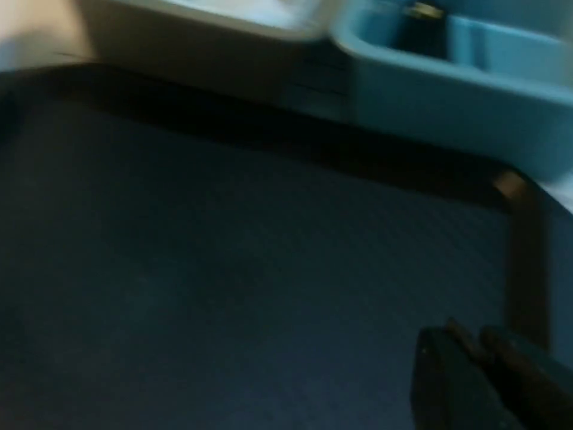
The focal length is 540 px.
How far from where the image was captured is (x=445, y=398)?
94 mm

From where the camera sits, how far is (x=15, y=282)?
0.286 metres

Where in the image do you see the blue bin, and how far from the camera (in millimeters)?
(468, 101), 343 millimeters

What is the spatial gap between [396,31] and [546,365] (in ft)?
1.445

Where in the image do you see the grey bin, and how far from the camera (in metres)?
(205,54), 0.361 metres

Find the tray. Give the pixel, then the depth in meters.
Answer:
[170,269], 0.301 meters

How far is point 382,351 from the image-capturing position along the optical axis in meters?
0.280

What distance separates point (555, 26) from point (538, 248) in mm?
302

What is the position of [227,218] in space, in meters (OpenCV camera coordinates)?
(-0.037, 0.002, 0.332)

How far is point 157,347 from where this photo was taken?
10.58 inches

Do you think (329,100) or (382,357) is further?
(329,100)

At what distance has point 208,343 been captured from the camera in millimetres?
273

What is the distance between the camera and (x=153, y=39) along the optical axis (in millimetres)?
360

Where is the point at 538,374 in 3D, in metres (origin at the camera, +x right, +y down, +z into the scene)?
(0.045, 0.028, 0.099)

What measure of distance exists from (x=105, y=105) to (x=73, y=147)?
4.8 centimetres

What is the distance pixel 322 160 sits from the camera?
0.377 meters

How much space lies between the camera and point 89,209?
32.6 centimetres

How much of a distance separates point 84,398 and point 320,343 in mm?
118

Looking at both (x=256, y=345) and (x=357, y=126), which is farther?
(x=357, y=126)
